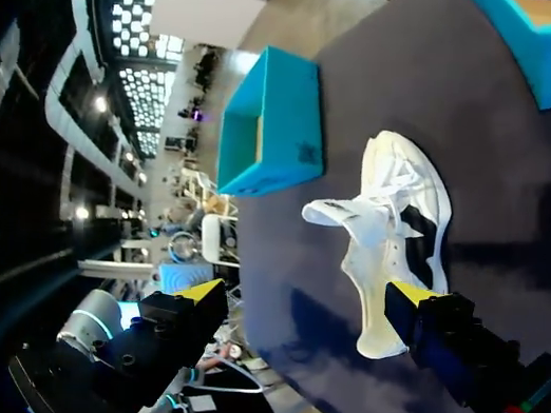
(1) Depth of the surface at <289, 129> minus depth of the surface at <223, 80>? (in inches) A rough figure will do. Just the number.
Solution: -186
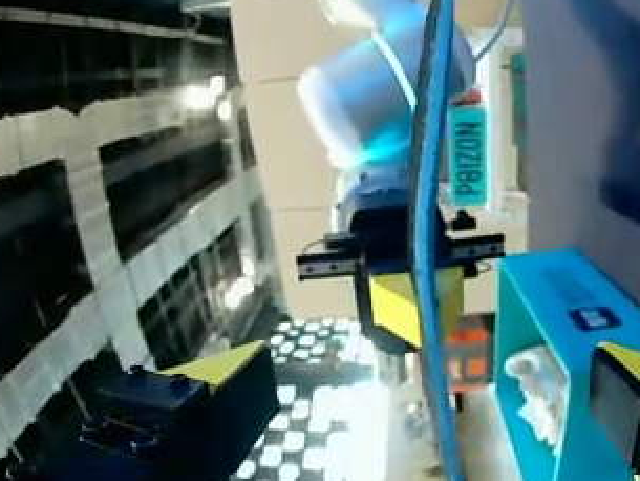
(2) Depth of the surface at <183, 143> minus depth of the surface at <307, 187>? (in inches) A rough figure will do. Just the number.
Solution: 154
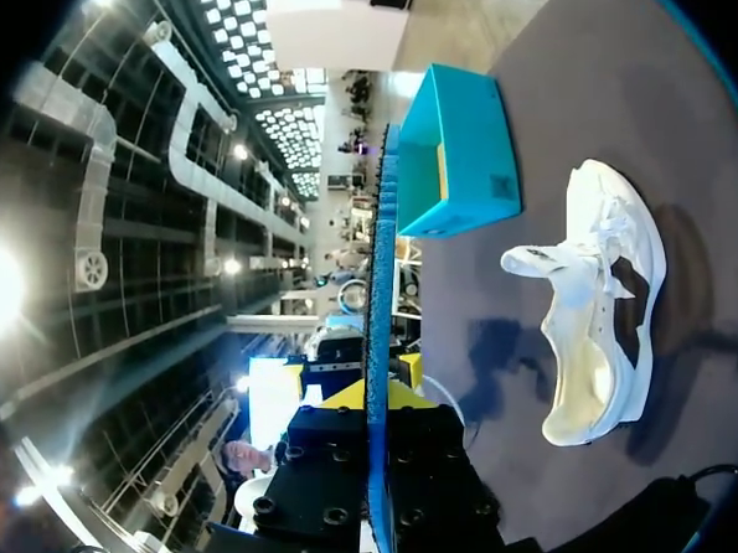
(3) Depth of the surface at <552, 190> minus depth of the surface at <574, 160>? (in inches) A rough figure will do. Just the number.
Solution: 2
